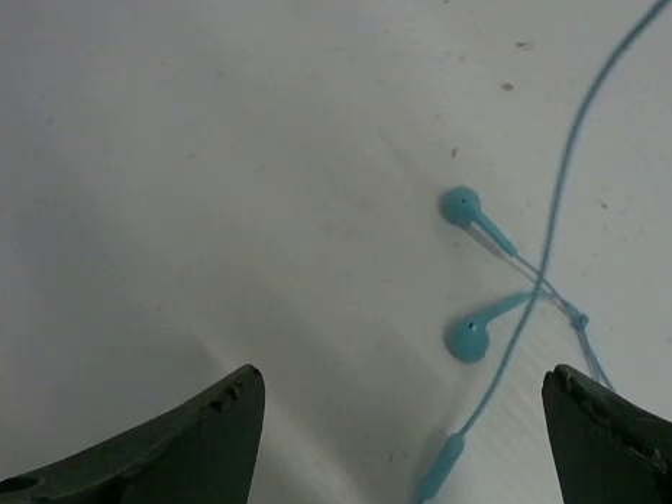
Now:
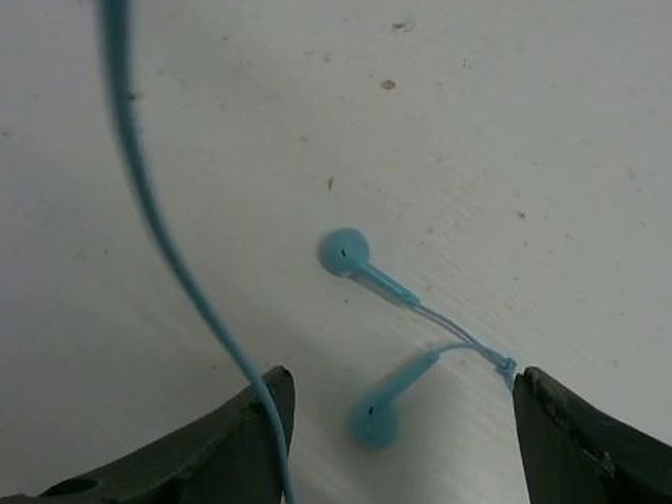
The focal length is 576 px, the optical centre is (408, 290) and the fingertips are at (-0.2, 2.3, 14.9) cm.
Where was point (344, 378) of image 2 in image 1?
[449, 300]
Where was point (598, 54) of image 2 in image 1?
out of view
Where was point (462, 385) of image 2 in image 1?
[540, 330]
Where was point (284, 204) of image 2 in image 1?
[417, 161]
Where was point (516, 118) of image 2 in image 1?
[607, 130]
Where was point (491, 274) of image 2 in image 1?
[575, 246]
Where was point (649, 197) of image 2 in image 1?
out of view
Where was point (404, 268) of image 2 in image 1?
[505, 227]
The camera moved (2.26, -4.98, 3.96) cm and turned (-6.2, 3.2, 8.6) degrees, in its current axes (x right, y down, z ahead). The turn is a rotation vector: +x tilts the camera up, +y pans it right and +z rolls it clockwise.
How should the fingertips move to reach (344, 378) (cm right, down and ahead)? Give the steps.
Match in image 1: (449, 300)
Lens distortion: small
Corrected for the turn = (449, 300) rotated by (6.2, -3.2, -8.6) degrees = (413, 234)
Disparity in y = 234 - 378 = -144 px
Pixels from centre = 234 - 290 = -56 px
Depth = (focal length * move down - pixels from centre * move ahead) / disparity = (576 * (-4.98) - (-56) * 3.96) / (-144) = (-2868.48 - (-221.76)) / (-144) = -2646.72 / (-144) = 18.4 cm
Right of the camera = (x - centre x) * depth / focal length = (344 - 408) * 18.4 / 576 = -2.0 cm
Down from the camera = (y - centre y) * depth / focal length = (378 - 290) * 18.4 / 576 = 2.8 cm
From the fingertips = (right, down, depth) - fingertips = (-2.0, 2.8, 18.4) - (-0.2, 2.3, 14.9) = (-1.8, 0.5, 3.5) cm
If I closed now, would that point be between the fingertips? no
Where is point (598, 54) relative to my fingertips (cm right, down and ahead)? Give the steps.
Match in image 1: out of view, so can't triangulate
Depth ~ 24.9 cm
Right of the camera = (x - centre x) * depth / focal length = (598 - 408) * 24.9 / 576 = 8.2 cm
Down from the camera = (y - centre y) * depth / focal length = (54 - 290) * 24.9 / 576 = -10.2 cm
From the fingertips = (right, down, depth) - fingertips = (8.2, -10.2, 24.9) - (-0.2, 2.3, 14.9) = (8.4, -12.5, 10.0) cm
If I closed now, would that point be between the fingertips? no
